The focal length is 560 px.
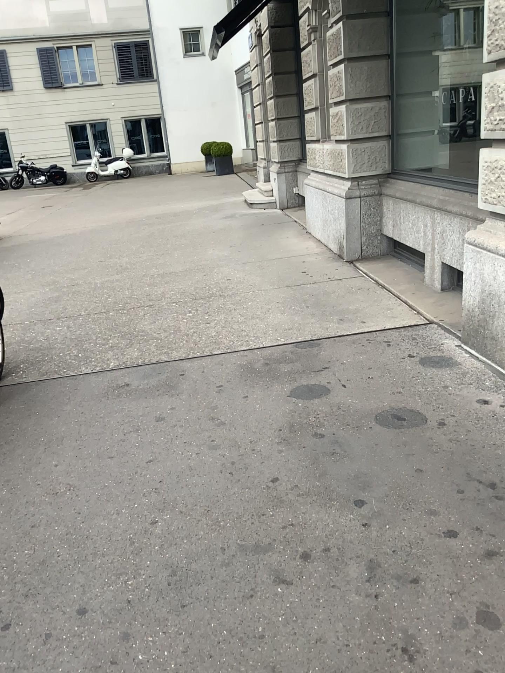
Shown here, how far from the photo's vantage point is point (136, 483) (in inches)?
78.0

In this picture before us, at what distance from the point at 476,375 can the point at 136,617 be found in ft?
6.11

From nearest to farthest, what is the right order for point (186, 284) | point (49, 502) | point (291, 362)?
point (49, 502)
point (291, 362)
point (186, 284)

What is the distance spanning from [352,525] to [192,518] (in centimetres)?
49

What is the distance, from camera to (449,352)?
2914mm

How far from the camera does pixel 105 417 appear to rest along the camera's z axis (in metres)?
2.58

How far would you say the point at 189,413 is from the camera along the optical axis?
2539mm

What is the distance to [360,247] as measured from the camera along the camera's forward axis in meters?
4.98

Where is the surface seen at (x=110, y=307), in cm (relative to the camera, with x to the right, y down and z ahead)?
(-113, -17, 451)

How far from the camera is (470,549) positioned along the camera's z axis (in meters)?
1.49

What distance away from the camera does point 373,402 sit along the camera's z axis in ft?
7.97

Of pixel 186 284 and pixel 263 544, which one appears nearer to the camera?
pixel 263 544

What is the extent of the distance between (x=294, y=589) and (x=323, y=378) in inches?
55.7

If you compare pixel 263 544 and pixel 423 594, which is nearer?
pixel 423 594

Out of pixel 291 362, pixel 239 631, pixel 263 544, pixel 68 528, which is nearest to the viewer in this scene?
pixel 239 631

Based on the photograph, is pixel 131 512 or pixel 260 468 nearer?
pixel 131 512

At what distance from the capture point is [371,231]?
4957 mm

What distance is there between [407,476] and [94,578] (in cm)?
101

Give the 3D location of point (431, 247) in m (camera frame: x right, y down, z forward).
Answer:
(1.29, -0.59, 4.00)

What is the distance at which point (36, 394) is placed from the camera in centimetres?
300

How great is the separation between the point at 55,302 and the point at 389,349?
3080mm

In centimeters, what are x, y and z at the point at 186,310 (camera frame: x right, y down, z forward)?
(-48, -14, 420)

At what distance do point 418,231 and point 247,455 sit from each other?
2.86 metres
